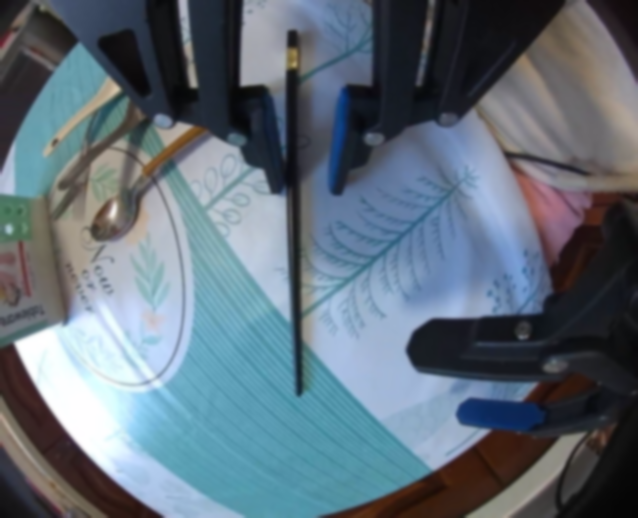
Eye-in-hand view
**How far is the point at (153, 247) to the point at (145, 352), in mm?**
67 mm

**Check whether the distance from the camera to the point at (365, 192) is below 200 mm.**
yep

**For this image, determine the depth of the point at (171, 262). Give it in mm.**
Roughly 115 mm.

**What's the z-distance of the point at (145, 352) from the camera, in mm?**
The point at (145, 352) sits about 115 mm away.

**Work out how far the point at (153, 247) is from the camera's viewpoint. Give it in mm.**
115 mm.

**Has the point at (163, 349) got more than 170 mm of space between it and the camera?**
nope

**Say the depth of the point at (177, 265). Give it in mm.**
Somewhere near 116 mm.

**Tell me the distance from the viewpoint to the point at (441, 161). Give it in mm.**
Somewhere near 118 mm.

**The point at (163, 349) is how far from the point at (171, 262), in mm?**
Close to 55 mm.

